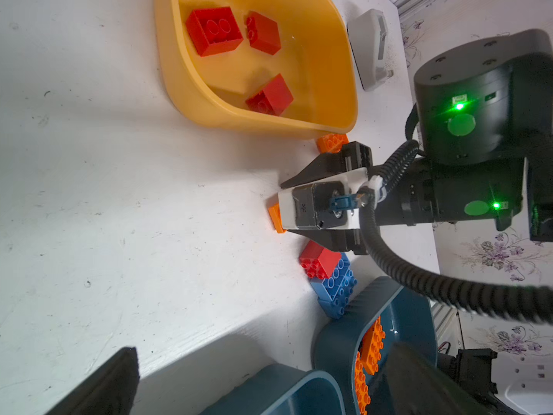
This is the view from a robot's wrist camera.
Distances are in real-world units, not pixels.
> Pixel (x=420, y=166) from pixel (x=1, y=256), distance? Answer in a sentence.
distance from pixel (x=420, y=166) to pixel (x=1, y=256) is roughly 30.2cm
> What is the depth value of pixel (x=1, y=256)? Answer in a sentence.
Pixel (x=1, y=256) sits 15.4cm from the camera.
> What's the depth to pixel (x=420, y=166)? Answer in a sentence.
The camera sees pixel (x=420, y=166) at a depth of 21.7cm.
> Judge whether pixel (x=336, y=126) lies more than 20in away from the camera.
No.
